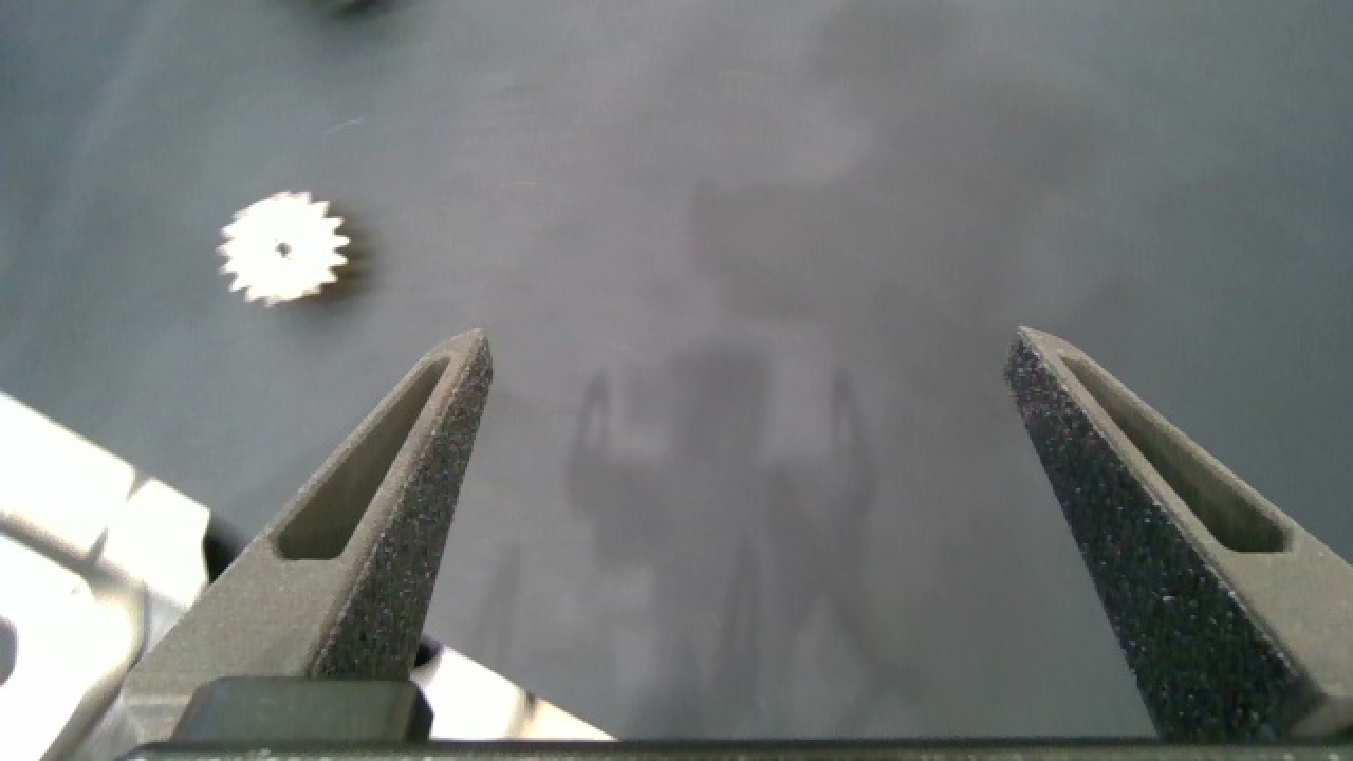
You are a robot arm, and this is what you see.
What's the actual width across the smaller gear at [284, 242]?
1.6 in or so.
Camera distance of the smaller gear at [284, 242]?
I'd estimate 10.7 in.
